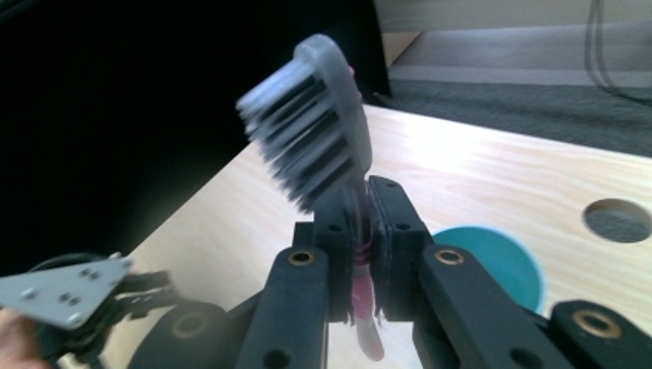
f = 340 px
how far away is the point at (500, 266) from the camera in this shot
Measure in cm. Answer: 24.9
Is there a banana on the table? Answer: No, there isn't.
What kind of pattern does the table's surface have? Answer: A light wood grain.
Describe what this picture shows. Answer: A black robotic gripper holds a toothbrush upright above a light wooden table, with a round teal container behind it.
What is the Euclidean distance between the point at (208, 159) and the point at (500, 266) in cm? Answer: 101.7
